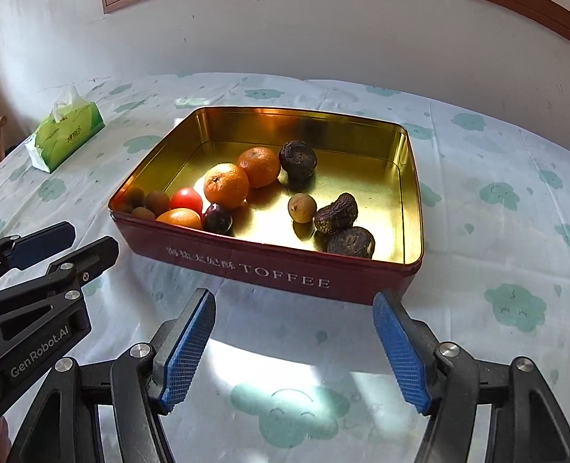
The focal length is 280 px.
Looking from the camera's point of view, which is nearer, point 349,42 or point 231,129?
point 231,129

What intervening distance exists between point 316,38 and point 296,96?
0.223 metres

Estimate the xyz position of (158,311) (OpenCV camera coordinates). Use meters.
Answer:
(-0.094, 0.061, 0.192)

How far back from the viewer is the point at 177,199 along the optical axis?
233mm

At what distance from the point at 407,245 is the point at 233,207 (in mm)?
148

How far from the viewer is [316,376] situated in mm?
160

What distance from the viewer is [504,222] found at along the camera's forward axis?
9.07 inches

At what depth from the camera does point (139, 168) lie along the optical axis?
0.748ft

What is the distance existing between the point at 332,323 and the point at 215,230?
116mm

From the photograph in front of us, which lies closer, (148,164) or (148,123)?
(148,164)

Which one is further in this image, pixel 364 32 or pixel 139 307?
pixel 364 32

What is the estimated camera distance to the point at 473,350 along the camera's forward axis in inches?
6.17

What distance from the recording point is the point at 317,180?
0.916 feet

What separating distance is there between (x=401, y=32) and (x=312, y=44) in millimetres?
195

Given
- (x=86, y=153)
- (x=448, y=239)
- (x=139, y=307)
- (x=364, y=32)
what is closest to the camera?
(x=139, y=307)

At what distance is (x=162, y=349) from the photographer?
0.244 feet

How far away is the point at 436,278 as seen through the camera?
19.9 centimetres

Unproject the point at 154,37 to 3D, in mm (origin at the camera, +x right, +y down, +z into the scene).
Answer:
(-386, -557, 617)

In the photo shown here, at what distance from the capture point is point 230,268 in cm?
19.6

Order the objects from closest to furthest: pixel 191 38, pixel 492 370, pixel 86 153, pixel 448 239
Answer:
pixel 492 370
pixel 448 239
pixel 86 153
pixel 191 38

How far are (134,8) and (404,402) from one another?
3.319ft

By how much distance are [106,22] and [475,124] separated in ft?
3.530

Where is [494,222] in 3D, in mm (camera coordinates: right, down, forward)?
(212, -7, 231)
